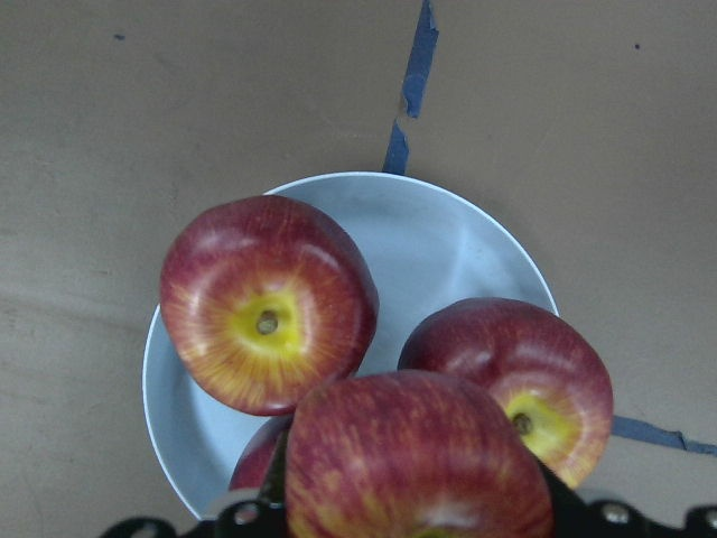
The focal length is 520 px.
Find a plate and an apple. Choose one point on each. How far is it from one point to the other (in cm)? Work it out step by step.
Plate: at (448, 229), depth ≈ 22.8 cm
Apple: at (415, 454), depth ≈ 10.6 cm
Offset across the image ≈ 6.1 cm
Depth offset = 22.8 - 10.6 = 12.2 cm
Straight-line distance = √(offset across the image² + depth offset²) = √(6.1² + 12.2²) = 13.6 cm
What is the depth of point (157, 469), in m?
0.243
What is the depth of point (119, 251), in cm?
23.0
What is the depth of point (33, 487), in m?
0.240
